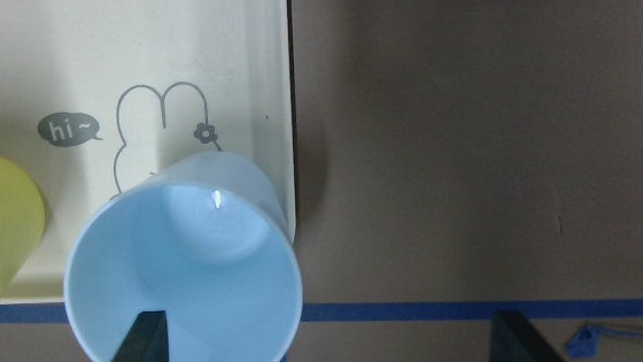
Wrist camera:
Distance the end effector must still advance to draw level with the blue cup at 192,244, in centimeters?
Roughly 8.4 centimeters.
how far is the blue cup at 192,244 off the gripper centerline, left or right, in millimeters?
59 millimeters to the left or so.
